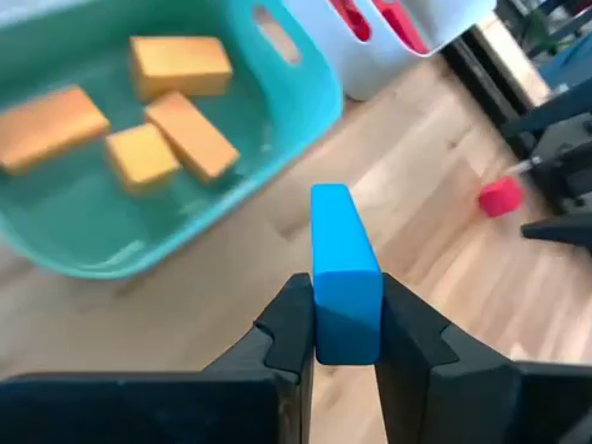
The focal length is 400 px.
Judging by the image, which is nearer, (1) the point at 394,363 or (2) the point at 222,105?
(1) the point at 394,363

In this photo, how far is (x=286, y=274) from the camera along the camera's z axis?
0.29 meters

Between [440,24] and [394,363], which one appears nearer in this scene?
[394,363]

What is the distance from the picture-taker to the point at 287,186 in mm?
316

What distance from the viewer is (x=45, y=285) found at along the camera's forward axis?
221mm

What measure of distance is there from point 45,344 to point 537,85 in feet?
2.13

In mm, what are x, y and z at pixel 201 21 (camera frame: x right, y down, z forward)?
(-68, -144, 288)

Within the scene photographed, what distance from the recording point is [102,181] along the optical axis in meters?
0.25

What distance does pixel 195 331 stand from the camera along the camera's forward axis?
0.25 meters

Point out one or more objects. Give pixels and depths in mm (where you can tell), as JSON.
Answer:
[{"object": "blue bar block", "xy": [343, 274], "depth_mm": 86}, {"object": "white bin", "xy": [452, 19]}, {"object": "teal bin", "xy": [268, 162]}]

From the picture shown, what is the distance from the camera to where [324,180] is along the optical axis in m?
0.34

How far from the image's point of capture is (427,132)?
41.9cm

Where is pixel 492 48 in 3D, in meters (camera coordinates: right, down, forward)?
(0.251, -0.221, 0.502)

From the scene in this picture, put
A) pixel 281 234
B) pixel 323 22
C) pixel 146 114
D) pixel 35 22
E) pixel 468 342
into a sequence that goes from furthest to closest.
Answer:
pixel 323 22
pixel 281 234
pixel 146 114
pixel 35 22
pixel 468 342

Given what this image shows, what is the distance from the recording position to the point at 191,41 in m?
0.28

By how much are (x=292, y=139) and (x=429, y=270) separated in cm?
17.4

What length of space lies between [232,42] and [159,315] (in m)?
0.20

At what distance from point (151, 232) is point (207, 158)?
0.06m
